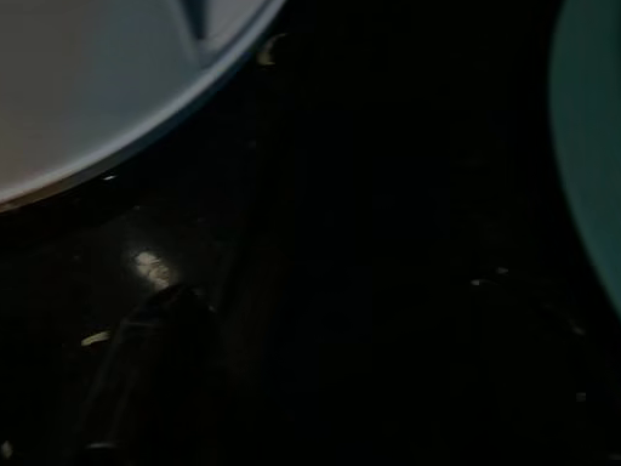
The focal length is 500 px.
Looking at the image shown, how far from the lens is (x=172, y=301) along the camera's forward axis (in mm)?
83

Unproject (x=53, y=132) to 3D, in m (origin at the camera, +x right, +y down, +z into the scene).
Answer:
(-0.053, -0.021, 0.100)

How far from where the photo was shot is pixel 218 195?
11.7cm

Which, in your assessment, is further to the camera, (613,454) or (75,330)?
(75,330)

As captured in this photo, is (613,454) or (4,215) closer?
(613,454)

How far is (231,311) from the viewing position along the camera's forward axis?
0.10m

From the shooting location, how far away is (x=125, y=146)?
9.8cm

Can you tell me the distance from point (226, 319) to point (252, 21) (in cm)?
6.4

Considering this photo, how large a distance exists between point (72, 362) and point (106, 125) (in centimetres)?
5.0

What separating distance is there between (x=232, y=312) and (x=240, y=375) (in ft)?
0.04

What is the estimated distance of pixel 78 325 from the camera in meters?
0.10

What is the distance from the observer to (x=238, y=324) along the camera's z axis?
0.10 metres

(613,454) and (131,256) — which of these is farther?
(131,256)

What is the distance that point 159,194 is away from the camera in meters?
0.12

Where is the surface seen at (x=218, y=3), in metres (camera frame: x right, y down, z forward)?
(-0.021, -0.052, 0.111)

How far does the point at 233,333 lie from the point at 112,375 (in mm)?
32

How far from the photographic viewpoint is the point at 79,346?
103 millimetres

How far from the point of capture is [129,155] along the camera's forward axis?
10.3 centimetres

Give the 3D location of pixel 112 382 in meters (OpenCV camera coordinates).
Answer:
(-0.027, 0.020, 0.065)
